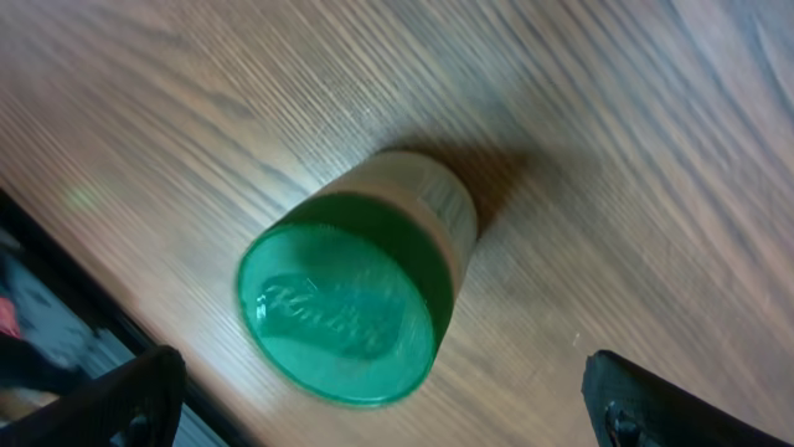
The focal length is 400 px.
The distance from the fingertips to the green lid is three centimetres.
